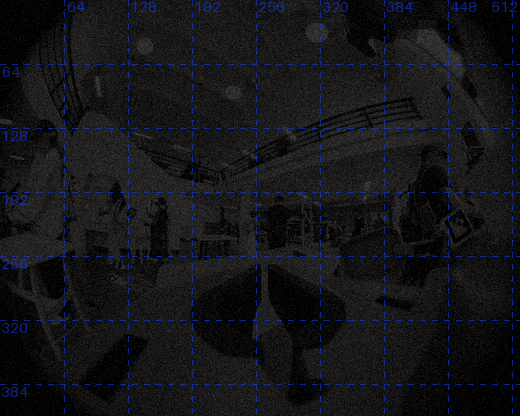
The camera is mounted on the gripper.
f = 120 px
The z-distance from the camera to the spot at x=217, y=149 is 6.2 m.
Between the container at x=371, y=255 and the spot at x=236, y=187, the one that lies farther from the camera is the spot at x=236, y=187.
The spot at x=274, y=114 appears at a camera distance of 4.0 m.
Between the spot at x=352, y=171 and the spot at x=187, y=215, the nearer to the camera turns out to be the spot at x=352, y=171.
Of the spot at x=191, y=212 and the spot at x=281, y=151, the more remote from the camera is the spot at x=191, y=212.
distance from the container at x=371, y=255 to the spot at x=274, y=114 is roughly 5.1 m
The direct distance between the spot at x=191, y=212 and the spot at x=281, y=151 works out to 4.7 m.
